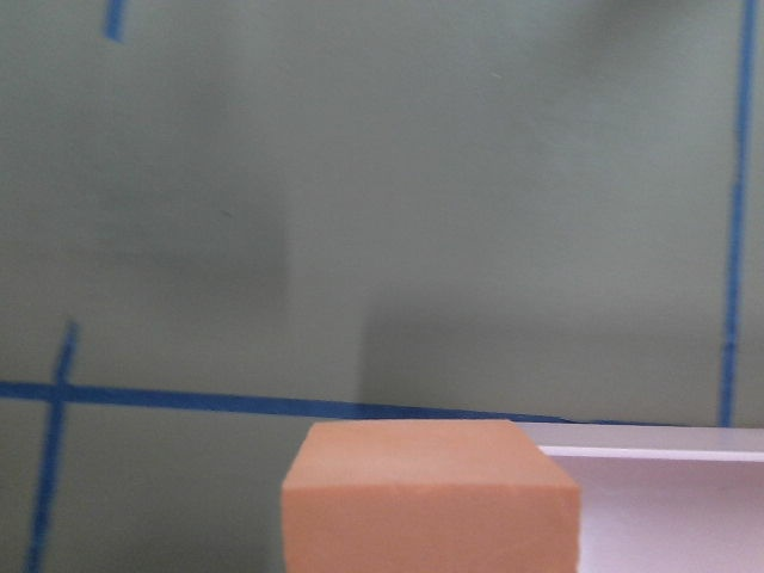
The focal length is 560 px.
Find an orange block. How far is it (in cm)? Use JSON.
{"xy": [386, 496], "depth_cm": 13.2}
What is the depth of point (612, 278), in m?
0.341
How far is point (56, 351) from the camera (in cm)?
30.5
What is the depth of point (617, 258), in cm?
34.2
